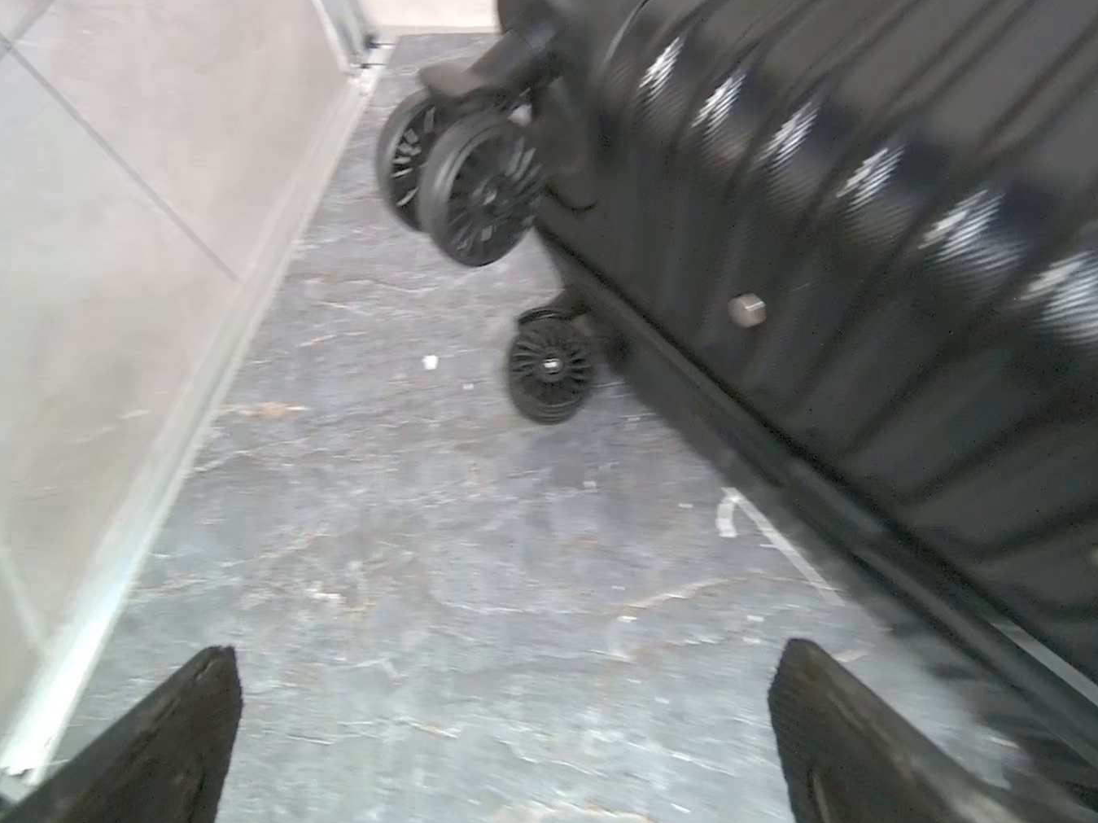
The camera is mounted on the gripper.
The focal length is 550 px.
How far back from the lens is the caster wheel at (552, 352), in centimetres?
30.7 cm.
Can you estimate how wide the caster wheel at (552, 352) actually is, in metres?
0.048 m.
